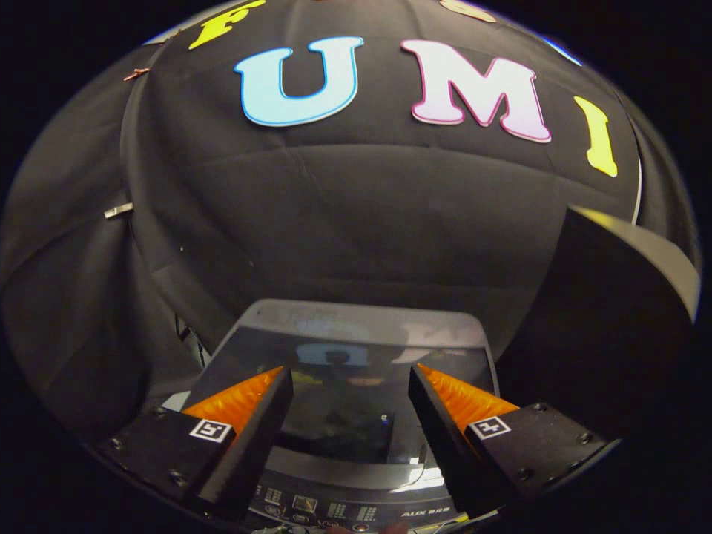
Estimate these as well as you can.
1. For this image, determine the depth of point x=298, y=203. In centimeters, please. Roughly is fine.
54cm or so.
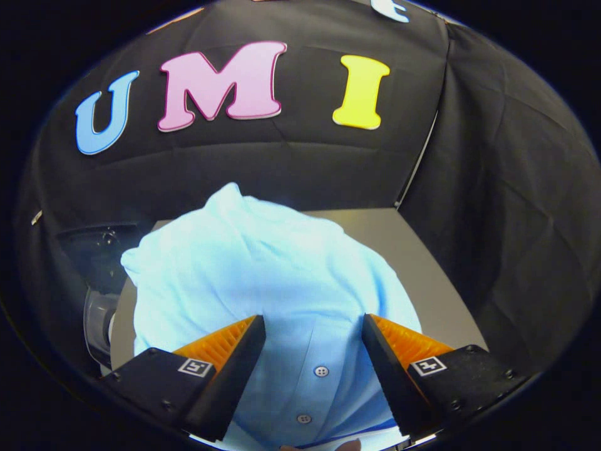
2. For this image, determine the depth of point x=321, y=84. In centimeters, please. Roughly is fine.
44cm or so.
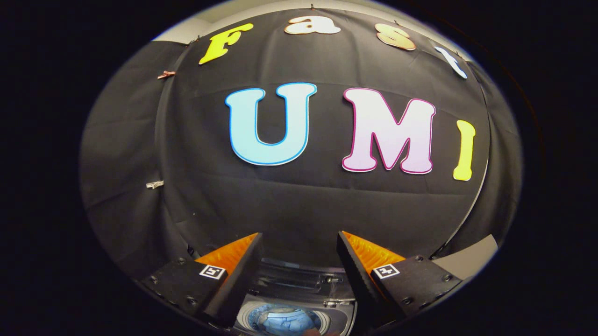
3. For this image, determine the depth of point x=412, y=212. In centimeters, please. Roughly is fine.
49cm or so.
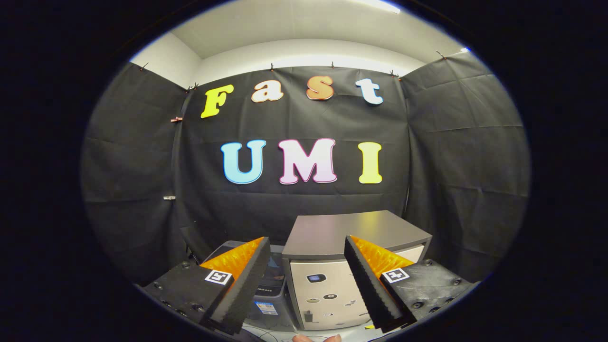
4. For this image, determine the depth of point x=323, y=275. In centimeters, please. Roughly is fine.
29cm or so.
